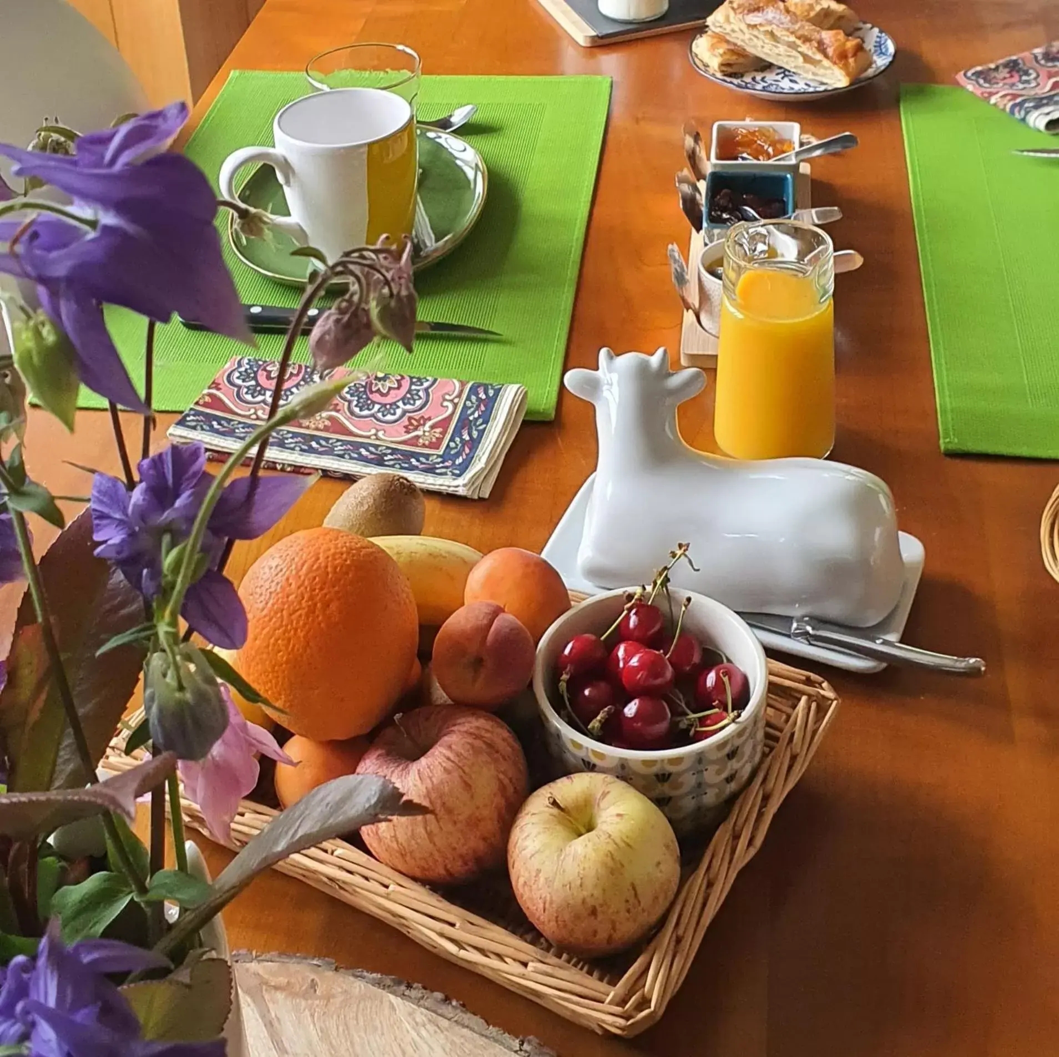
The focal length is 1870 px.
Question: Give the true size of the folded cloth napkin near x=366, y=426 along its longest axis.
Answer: 20.1 cm

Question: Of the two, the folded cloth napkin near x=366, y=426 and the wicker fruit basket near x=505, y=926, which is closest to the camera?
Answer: the wicker fruit basket

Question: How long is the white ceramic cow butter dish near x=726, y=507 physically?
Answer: 21.4 cm

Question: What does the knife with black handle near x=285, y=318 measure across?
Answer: 1.7 cm

